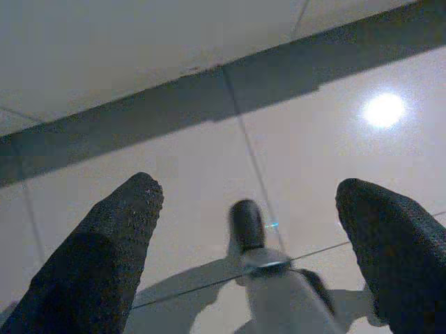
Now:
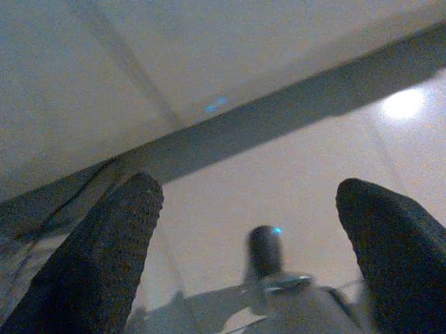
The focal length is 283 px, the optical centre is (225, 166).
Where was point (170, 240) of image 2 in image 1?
[55, 230]
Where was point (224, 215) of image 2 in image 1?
hidden
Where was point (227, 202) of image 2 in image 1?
hidden
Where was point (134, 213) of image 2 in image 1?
on the gripper
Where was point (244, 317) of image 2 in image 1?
hidden
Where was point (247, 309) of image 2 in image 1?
hidden
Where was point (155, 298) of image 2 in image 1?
hidden
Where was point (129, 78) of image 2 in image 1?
out of view
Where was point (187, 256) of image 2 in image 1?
hidden
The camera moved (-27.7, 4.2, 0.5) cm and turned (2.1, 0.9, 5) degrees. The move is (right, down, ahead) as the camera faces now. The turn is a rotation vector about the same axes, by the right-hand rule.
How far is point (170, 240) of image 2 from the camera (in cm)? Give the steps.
In image 1: (55, 230)
Lens distortion: small
With the camera's turn undone = (55, 230) rotated by (-2.1, -0.9, -5) degrees = (54, 257)
Shift in x = 54 − 170 = -116 px
Pixels from centre = 54 − 225 = -171 px
Depth = (focal length × move right − pixels from centre × move ahead) ÷ shift = (283 × (-27.7) − (-171) × 0.5) ÷ (-116) = (-7839.1 − (-85.5)) ÷ (-116) = -7753.6 ÷ (-116) = 66.8 cm
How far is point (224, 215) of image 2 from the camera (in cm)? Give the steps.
In image 1: hidden, so can't triangulate
Estimated depth ≈ 65.6 cm
